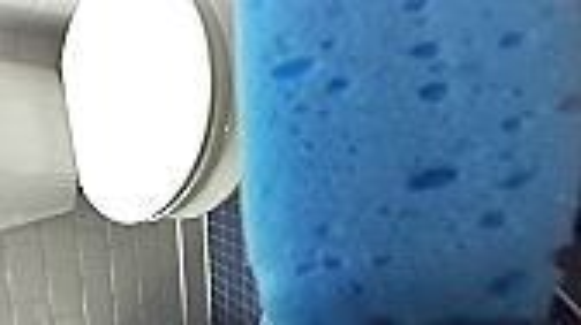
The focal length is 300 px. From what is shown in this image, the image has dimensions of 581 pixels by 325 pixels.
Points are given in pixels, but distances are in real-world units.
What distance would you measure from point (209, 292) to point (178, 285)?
148mm

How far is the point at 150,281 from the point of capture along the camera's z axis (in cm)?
105.5

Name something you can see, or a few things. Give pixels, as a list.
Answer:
- sponge (399, 157)
- closed lid (140, 105)

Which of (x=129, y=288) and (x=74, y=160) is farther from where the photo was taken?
(x=129, y=288)

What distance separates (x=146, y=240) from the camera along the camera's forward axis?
1034mm

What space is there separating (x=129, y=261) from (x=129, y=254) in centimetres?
2.3

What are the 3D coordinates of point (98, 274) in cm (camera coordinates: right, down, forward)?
(-57.1, 34.1, 93.4)

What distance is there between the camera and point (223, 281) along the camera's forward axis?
1141mm

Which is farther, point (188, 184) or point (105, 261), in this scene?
point (105, 261)

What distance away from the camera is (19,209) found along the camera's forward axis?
63.7 centimetres

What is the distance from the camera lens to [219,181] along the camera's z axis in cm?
39.9

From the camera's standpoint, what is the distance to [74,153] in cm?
68.2

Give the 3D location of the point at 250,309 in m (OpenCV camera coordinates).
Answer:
(-0.108, 0.496, 1.035)

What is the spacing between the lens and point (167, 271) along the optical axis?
1.10 meters

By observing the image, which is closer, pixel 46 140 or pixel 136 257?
pixel 46 140

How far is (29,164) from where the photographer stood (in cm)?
62.6

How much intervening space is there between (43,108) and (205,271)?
819 mm

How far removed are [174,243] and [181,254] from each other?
54mm
